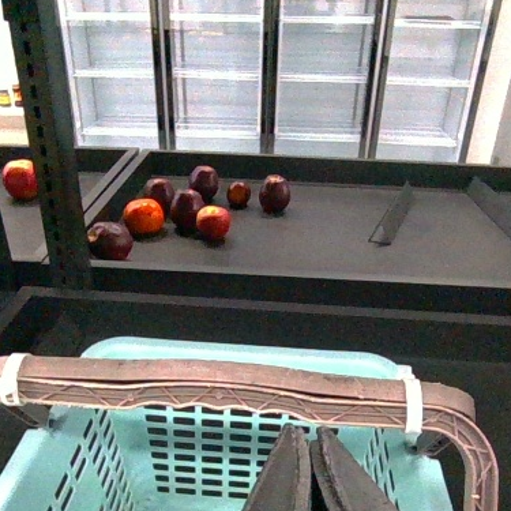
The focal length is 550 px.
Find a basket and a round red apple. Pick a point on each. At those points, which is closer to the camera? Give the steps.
Basket: at (112, 508), depth ≈ 50.0 cm
Round red apple: at (215, 220), depth ≈ 119.3 cm
Compare the depths: 50.0 < 119.3
Closer to the camera: basket
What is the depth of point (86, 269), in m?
0.860
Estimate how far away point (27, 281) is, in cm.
92.8
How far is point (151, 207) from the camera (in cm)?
119.5
